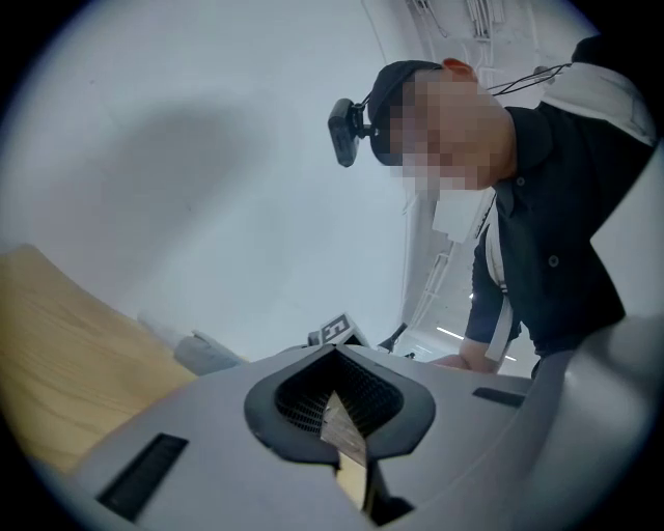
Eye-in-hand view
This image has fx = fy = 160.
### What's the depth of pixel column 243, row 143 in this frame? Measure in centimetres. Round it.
About 25 centimetres from the camera.

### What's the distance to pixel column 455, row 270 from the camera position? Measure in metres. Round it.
About 3.01 metres.

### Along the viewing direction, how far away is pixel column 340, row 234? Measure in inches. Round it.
Roughly 25 inches.

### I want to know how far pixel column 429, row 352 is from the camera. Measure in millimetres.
Depth: 4808 millimetres.

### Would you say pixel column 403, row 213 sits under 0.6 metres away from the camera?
Nope.

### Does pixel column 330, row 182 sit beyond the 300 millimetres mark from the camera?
Yep.

